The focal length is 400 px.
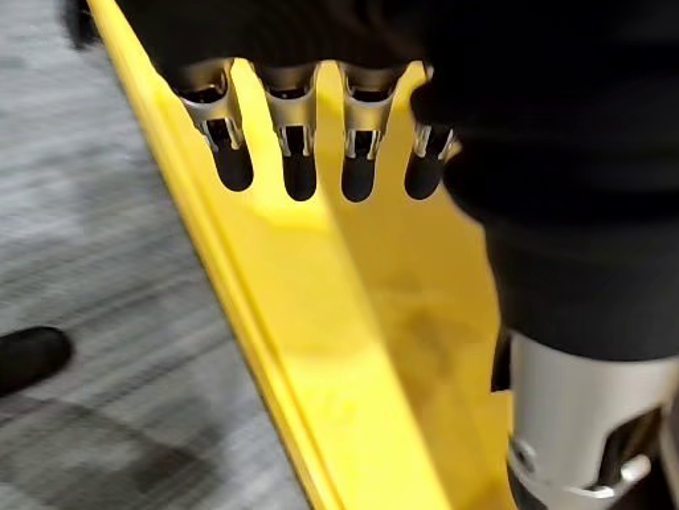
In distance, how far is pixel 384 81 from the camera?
4.00 inches

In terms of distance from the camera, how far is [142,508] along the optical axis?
0.46 metres

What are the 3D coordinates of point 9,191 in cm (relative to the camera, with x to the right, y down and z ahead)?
(-41.4, -7.9, 51.6)

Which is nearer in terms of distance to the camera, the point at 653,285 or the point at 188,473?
the point at 653,285

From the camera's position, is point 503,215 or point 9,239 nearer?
point 503,215

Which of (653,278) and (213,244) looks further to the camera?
(213,244)

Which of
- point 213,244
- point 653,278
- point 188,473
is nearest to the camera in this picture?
point 653,278

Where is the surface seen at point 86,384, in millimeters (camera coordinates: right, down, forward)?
(-310, 159, 481)

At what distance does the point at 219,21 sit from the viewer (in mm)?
73

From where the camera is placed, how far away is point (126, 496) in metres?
0.46

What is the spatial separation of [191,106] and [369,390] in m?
0.36

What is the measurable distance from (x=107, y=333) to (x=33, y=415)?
0.12 m

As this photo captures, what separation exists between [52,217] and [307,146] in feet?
1.71

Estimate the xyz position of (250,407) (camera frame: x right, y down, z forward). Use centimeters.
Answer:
(-12.7, 21.8, 55.3)

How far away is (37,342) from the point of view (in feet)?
1.55

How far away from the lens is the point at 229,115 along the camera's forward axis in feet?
0.42

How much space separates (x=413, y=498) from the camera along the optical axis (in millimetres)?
414

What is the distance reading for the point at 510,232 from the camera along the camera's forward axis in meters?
0.06

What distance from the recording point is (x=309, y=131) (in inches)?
5.58

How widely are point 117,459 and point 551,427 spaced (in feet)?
1.79

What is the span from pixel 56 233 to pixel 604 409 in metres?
0.61

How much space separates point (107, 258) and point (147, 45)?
527 mm

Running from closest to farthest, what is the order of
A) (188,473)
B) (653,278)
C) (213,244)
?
(653,278), (213,244), (188,473)
